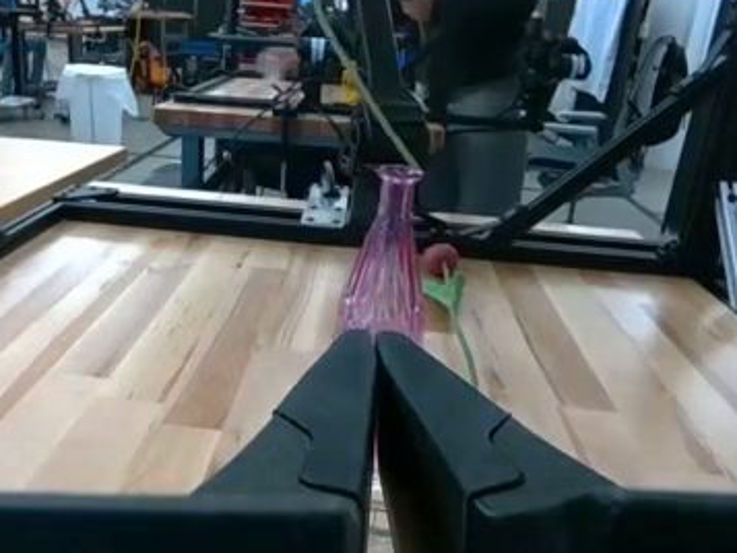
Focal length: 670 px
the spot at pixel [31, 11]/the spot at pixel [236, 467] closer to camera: the spot at pixel [236, 467]
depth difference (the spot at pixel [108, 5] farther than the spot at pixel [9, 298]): 439.3 centimetres
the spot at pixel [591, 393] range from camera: 52.4 centimetres
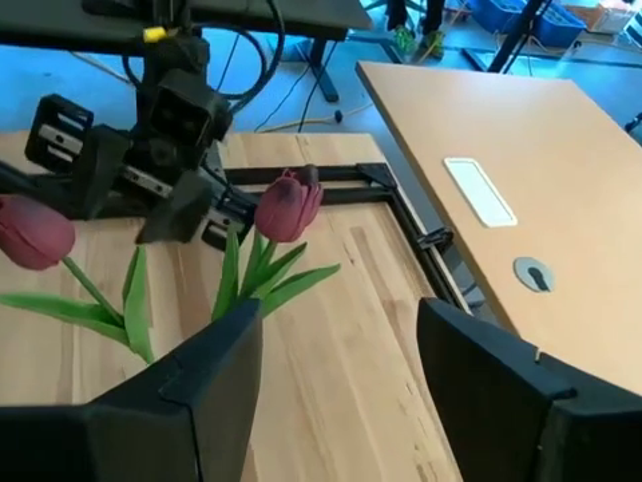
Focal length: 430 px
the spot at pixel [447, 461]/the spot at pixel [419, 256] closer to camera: the spot at pixel [447, 461]
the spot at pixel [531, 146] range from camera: 105.0 centimetres
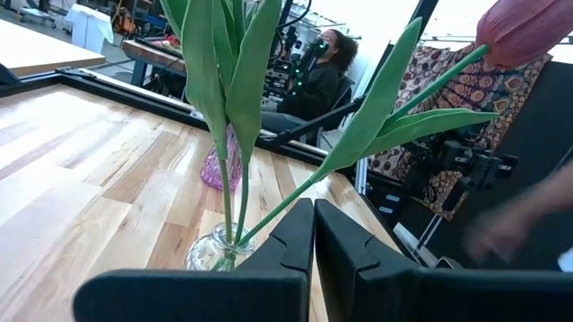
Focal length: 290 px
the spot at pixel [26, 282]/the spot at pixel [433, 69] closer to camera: the spot at pixel [26, 282]
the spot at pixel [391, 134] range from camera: 17.9 centimetres
